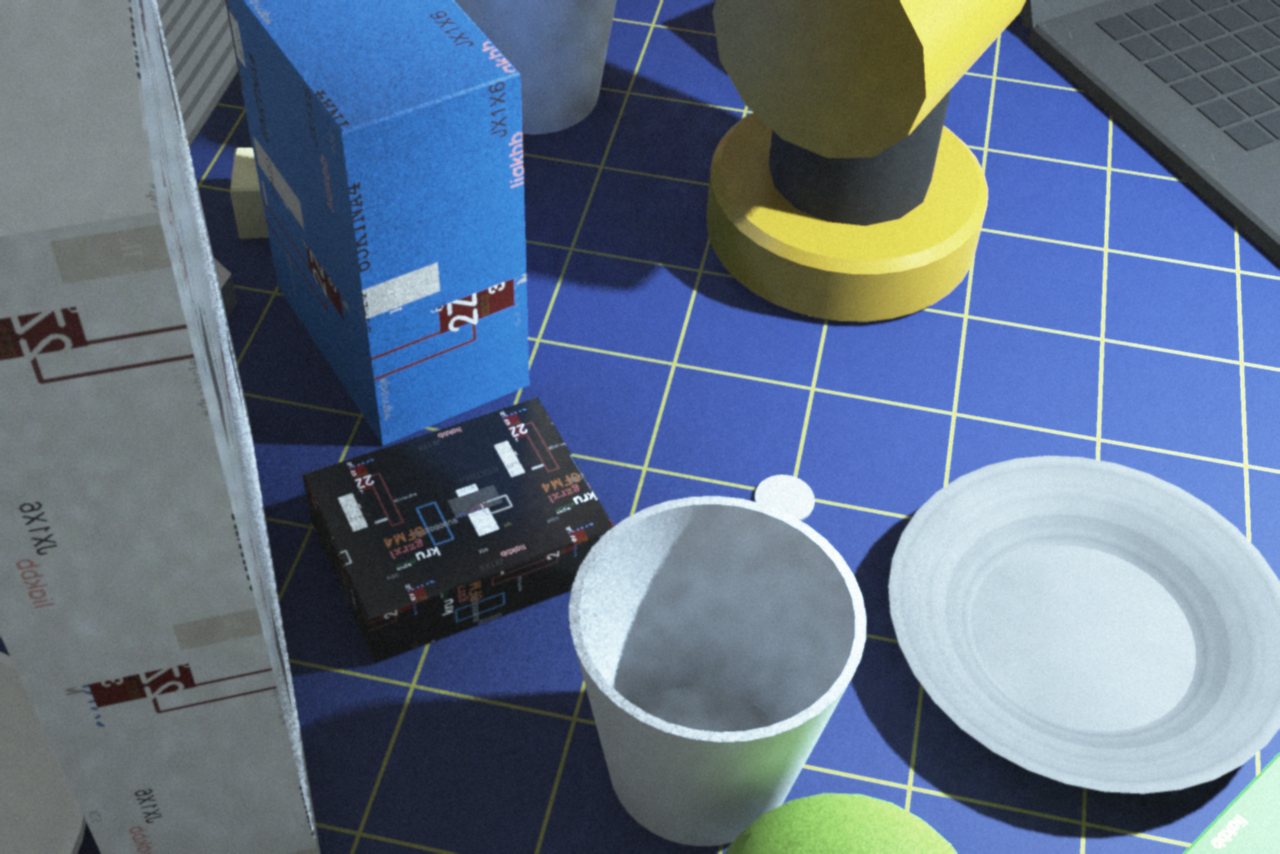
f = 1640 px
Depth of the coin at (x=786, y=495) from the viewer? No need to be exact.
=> approximately 25 inches
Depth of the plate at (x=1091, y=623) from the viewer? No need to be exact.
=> approximately 23 inches
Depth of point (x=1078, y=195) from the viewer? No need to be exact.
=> approximately 29 inches
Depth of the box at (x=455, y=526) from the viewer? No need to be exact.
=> approximately 23 inches
